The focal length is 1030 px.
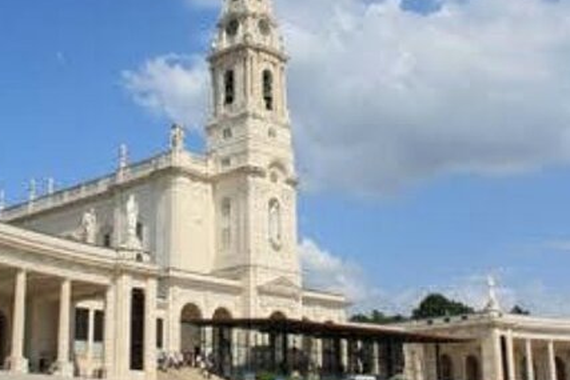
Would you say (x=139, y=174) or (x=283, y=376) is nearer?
(x=283, y=376)

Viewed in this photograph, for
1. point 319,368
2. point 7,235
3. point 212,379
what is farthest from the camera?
point 319,368

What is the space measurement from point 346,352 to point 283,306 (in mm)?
6094

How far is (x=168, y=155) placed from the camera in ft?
254

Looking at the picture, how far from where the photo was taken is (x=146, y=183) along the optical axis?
79090mm

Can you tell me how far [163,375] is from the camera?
57704 mm

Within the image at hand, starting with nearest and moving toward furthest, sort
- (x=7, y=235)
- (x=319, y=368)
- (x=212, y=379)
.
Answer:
1. (x=7, y=235)
2. (x=212, y=379)
3. (x=319, y=368)

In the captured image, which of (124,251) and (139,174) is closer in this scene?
(124,251)

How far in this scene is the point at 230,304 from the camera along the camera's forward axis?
248ft

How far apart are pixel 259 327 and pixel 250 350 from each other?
6.71 meters

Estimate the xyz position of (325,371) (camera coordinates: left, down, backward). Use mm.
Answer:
(-2746, 12486, -71085)

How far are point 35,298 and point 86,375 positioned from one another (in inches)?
226

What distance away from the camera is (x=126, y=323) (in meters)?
56.0

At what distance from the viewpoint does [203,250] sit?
7860cm

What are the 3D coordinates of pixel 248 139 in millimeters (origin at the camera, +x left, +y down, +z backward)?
(2784, -3911, -79348)

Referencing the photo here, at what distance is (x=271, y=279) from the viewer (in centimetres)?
7747

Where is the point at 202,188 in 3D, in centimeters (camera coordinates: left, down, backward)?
(642, -10, -7972)

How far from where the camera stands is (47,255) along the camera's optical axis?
52610mm

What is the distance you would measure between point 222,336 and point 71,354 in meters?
10.6

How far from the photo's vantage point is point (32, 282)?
55588mm

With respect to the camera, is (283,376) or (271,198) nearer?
(283,376)

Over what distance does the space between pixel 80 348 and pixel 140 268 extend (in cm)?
1045

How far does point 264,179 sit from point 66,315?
27774mm
